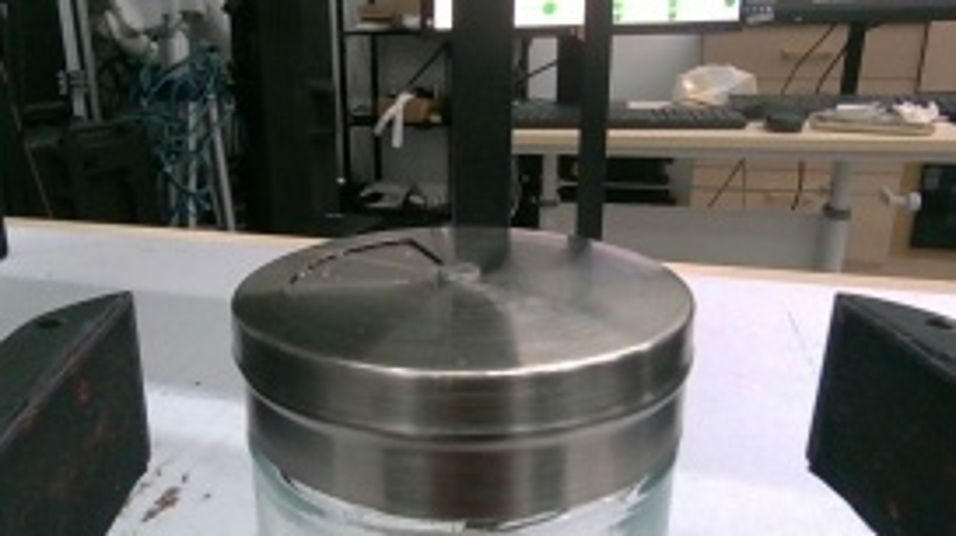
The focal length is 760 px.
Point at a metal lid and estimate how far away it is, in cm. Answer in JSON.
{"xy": [463, 355], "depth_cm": 6.4}
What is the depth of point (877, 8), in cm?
134.8
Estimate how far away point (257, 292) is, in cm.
8.2
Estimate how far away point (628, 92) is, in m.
2.845
